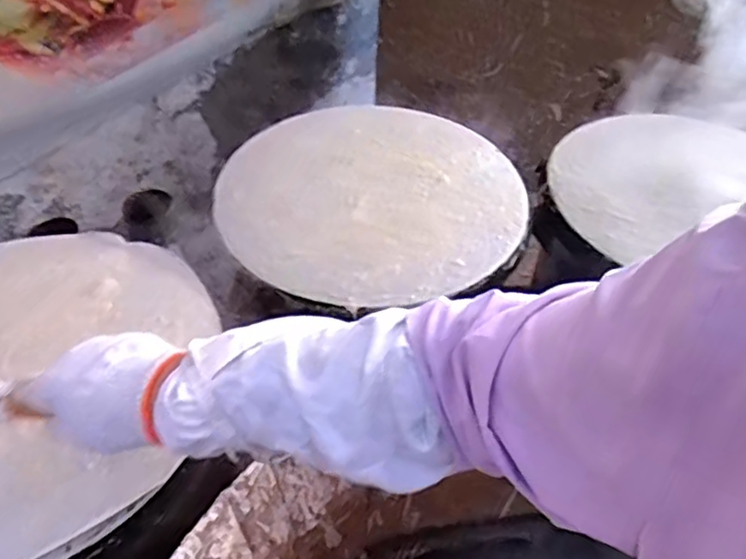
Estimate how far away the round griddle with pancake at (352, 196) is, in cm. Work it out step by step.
Opposite edges: (213, 221), (526, 188)
Actual size ≈ 37.9 cm
Size in the image = √((526 - 213)² + (221 - 188)²) = 315 px
Focal length ≈ 630 px
Depth = focal length × actual size / size in the image = 630 × 37.9 / 315 = 75.8 cm
